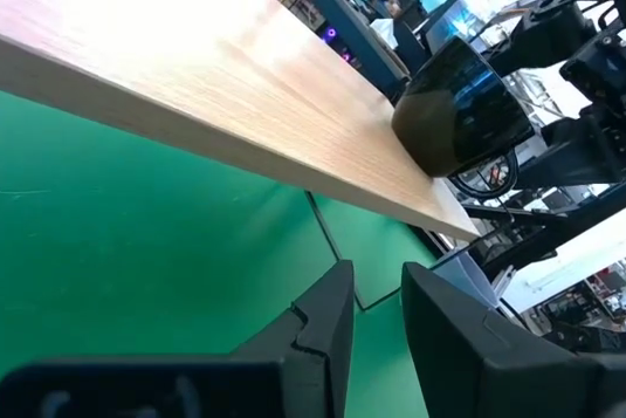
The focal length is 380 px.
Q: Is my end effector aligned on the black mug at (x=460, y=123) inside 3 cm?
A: No
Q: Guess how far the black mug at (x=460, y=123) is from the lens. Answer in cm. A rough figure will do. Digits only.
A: 30
